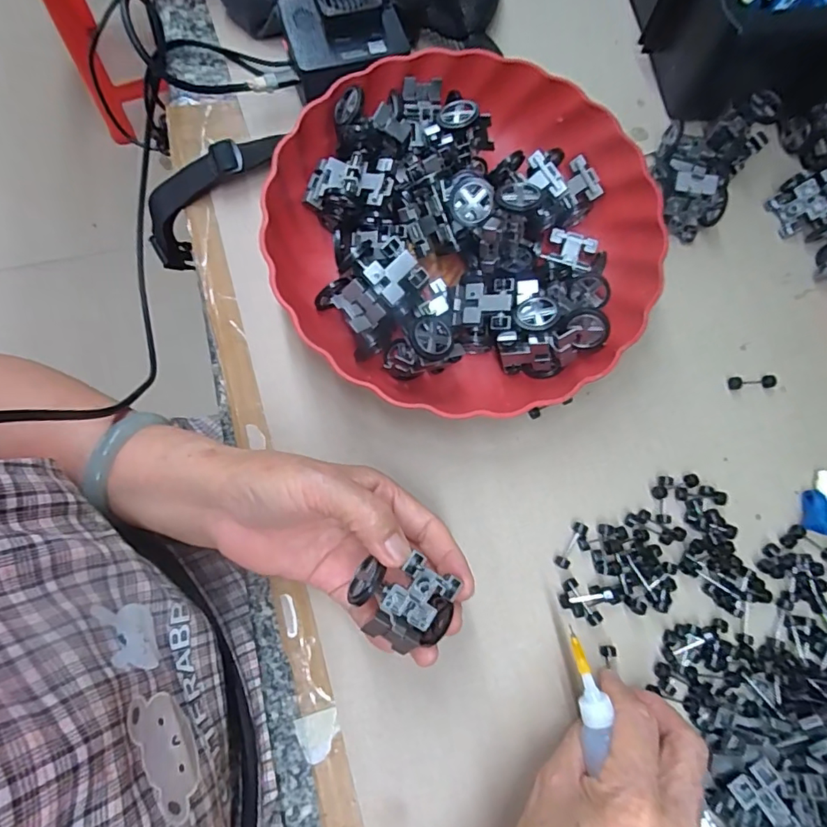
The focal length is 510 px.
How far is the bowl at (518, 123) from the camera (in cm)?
33.2
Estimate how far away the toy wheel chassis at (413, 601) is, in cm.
25.3
